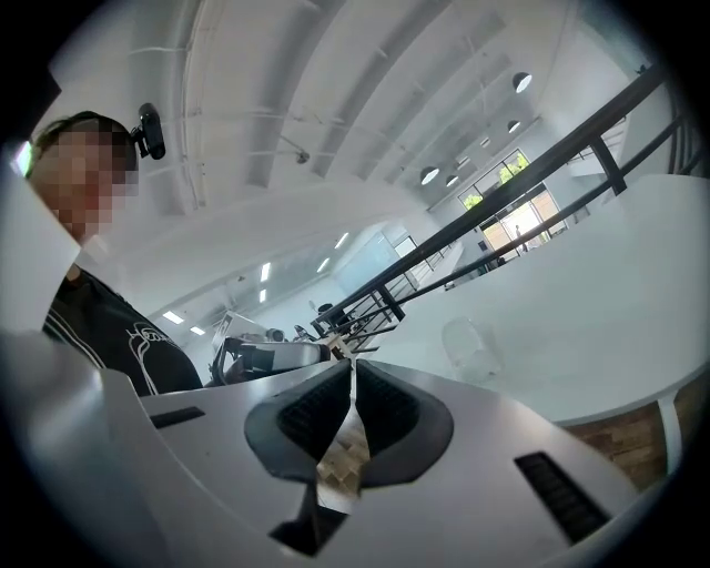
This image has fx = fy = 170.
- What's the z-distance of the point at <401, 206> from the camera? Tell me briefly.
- Looks like 18.1 feet.
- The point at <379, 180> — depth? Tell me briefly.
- Estimated at 17.2 feet.
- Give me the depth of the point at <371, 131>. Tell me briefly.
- Looks like 10.7 feet.
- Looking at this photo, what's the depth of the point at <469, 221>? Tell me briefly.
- About 2.2 feet from the camera.
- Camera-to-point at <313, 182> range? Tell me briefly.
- 12.0 feet or so.
